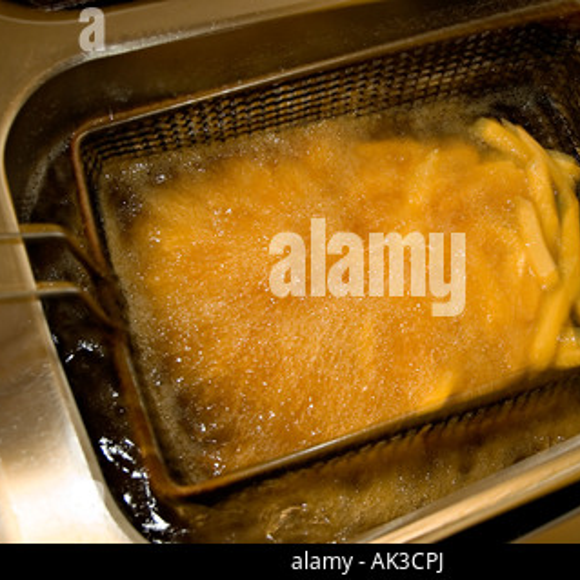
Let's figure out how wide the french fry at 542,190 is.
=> 0.5 in
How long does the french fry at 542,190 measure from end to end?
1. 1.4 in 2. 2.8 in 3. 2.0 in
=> 2.
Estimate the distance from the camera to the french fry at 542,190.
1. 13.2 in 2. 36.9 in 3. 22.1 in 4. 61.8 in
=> 3.
